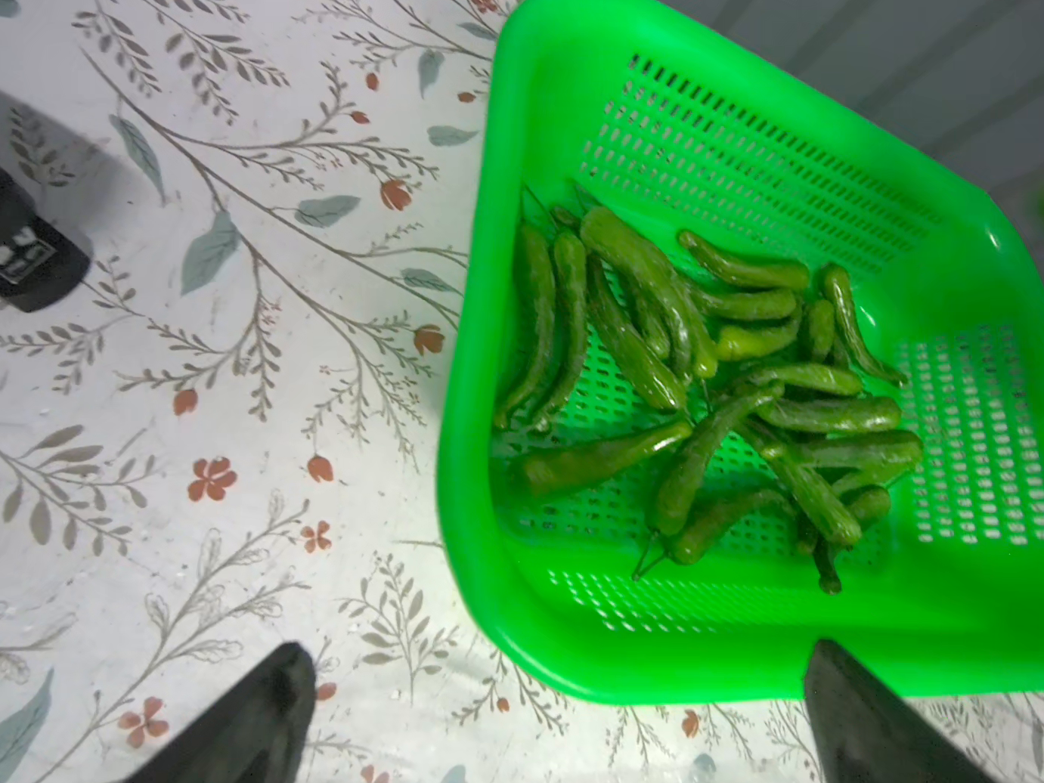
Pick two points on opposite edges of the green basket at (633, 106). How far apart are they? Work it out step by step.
True size ~ 26.3 cm
Opposite edges: (757, 57), (778, 698)
Size in pixels = sqrt((778 - 757)**2 + (698 - 57)**2) = 641 px
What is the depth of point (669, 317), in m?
0.27
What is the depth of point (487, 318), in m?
0.16
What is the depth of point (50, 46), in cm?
21.2
